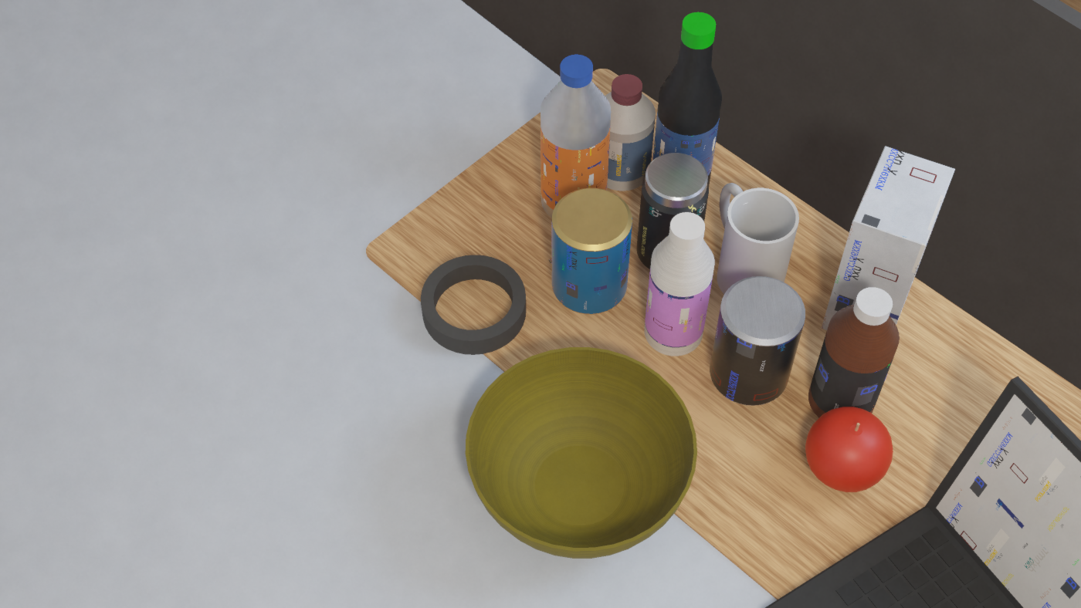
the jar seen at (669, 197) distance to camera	1.3 metres.
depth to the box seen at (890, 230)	1.2 metres.
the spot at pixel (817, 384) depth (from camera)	1.2 metres.
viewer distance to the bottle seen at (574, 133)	1.3 metres.
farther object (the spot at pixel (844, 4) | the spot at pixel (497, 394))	The spot at pixel (844, 4).
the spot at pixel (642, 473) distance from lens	1.2 metres.
